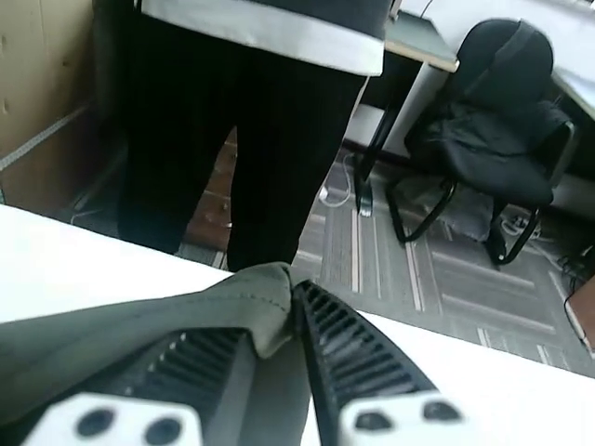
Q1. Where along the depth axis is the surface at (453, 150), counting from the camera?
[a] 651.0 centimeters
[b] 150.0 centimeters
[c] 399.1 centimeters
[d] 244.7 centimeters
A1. b

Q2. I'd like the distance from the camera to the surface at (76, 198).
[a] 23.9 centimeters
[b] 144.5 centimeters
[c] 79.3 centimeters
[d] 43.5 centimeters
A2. b

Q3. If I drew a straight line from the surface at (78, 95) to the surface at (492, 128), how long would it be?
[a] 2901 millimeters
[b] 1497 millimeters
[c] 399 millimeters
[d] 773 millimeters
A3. b

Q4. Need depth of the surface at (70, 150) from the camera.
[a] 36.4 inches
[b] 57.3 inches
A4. b

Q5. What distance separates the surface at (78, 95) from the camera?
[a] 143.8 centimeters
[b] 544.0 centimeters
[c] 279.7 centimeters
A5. a

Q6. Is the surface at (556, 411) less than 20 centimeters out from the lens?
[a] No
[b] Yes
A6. a

